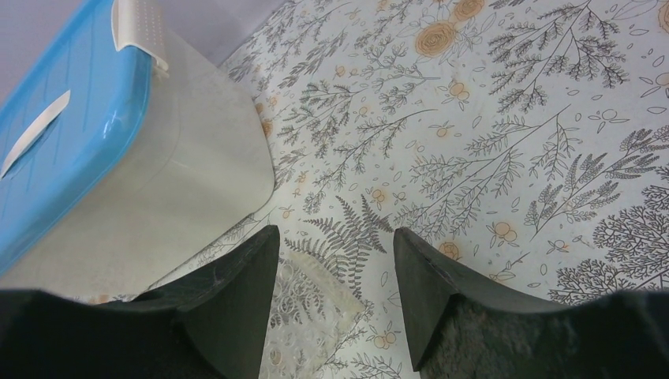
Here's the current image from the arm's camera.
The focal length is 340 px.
Q1. Along the approach vector, what's the offset from the TCP to the blue lid in millimetres? Digits only.
A1. 89

Q2. How far left/right must the TCP travel to sit in line with the blue lid in millimetres? Digits only. Count right as positive.
A2. -178

